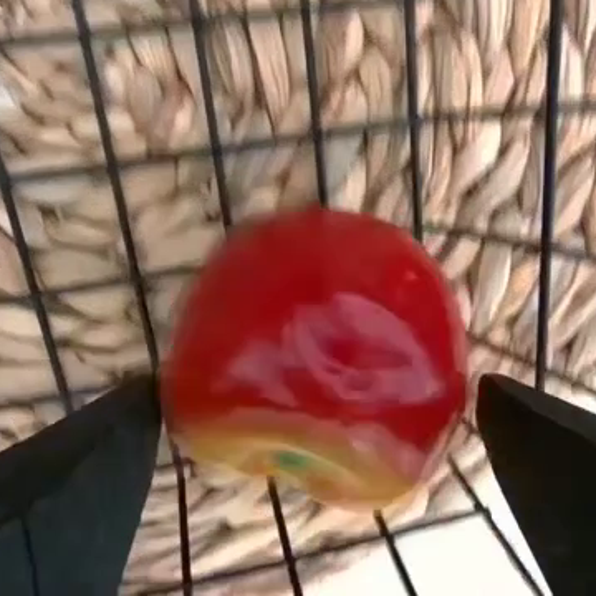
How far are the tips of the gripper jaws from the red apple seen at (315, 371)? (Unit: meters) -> roughly 0.019 m
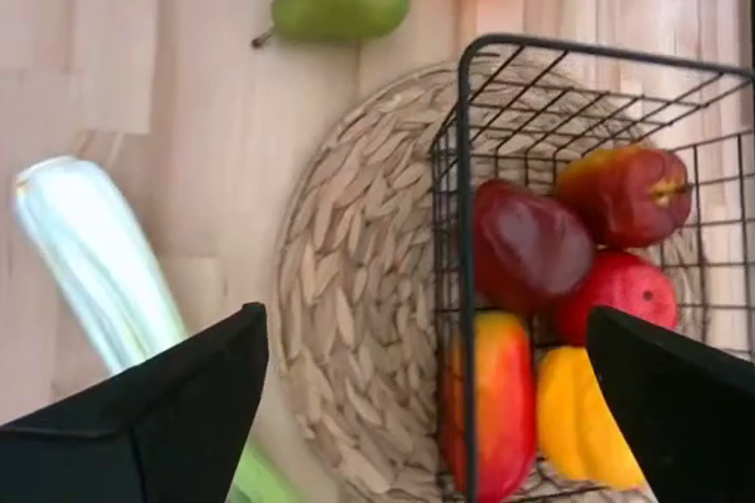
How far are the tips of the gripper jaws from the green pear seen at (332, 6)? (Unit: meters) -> roughly 0.249 m
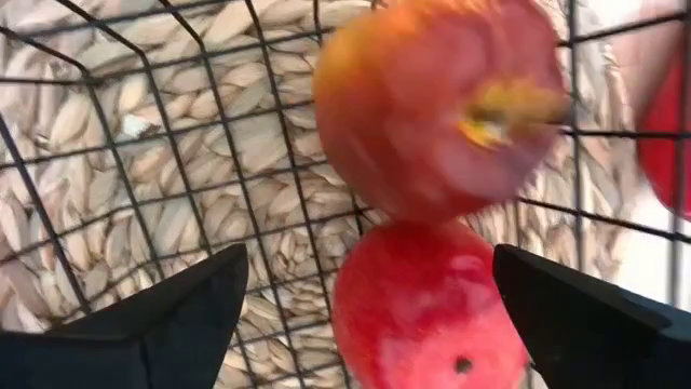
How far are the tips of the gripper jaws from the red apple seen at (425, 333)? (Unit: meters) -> roughly 0.035 m
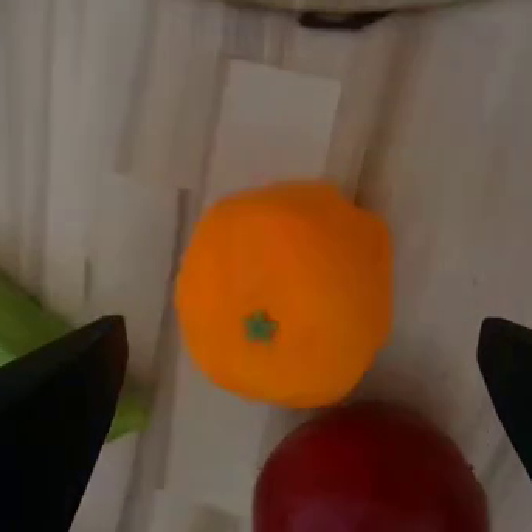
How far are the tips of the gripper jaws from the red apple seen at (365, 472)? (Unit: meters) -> roughly 0.065 m
